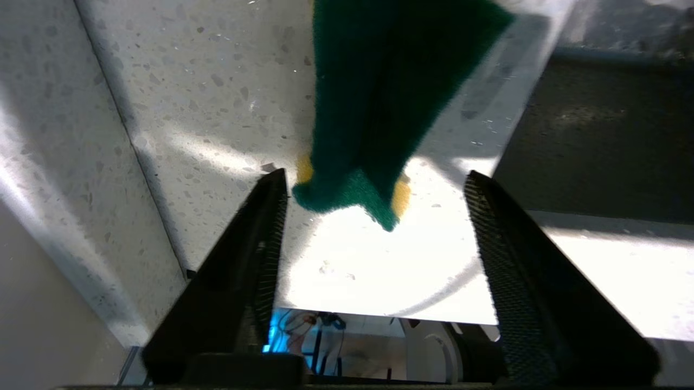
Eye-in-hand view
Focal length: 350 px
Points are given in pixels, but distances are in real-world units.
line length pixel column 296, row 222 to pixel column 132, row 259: 8 cm
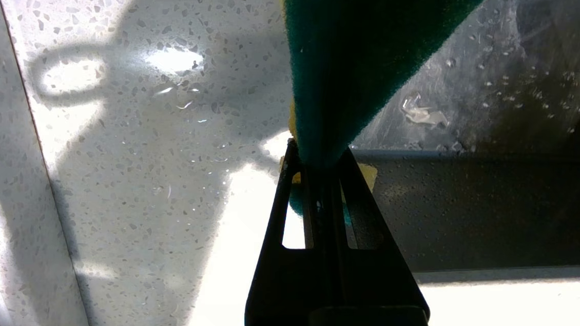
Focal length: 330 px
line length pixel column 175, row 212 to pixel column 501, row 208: 36 cm
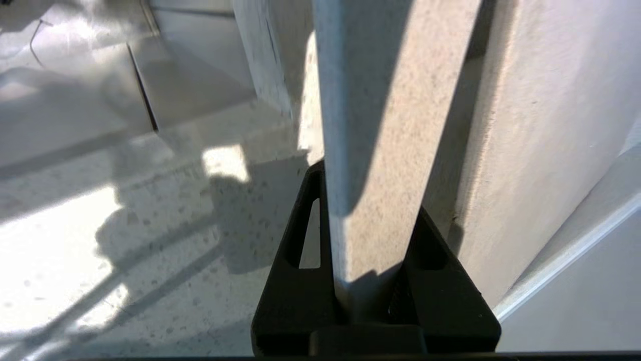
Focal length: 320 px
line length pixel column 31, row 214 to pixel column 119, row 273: 4 cm
